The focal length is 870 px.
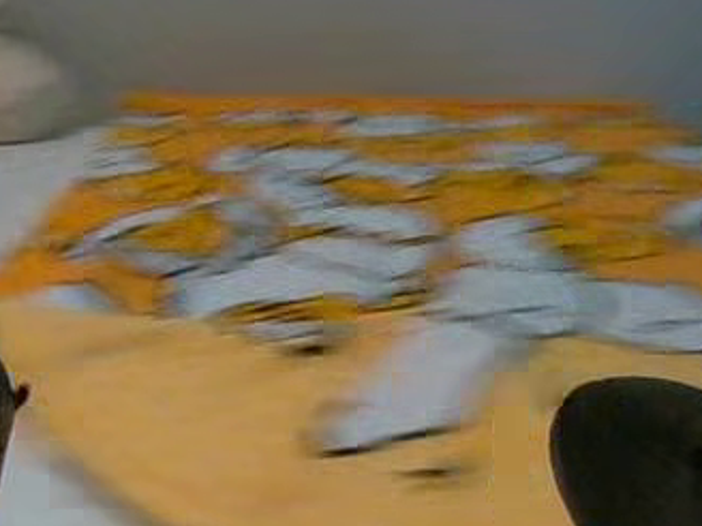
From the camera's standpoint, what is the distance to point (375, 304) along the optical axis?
613mm

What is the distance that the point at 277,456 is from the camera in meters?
0.390

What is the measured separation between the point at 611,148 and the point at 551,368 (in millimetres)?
599

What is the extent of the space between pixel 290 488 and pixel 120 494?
0.276ft

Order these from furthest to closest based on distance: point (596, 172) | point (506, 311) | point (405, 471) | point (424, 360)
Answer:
1. point (596, 172)
2. point (506, 311)
3. point (424, 360)
4. point (405, 471)

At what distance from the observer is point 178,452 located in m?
0.407

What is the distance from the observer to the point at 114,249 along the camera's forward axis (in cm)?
69.4

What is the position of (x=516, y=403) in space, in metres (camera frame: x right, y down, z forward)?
(0.067, 0.059, 0.371)

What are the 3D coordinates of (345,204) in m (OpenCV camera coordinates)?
(-0.008, -0.054, 0.852)

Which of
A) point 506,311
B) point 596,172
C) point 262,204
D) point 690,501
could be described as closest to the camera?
point 690,501

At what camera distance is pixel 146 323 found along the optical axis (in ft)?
1.750

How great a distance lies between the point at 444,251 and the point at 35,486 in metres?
0.416

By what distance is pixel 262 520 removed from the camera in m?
0.352

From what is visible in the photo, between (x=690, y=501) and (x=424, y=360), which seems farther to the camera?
(x=424, y=360)

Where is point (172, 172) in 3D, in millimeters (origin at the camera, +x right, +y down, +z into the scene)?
(-198, -98, 952)

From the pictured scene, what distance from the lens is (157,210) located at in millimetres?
813

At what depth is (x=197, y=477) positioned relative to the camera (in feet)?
1.271

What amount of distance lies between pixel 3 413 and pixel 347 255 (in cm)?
61.8

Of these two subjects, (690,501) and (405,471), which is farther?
(405,471)

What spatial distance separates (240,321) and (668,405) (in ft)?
1.534

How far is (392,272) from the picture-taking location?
0.677 m

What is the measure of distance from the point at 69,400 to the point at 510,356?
0.748 ft

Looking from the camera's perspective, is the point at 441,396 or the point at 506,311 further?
the point at 506,311
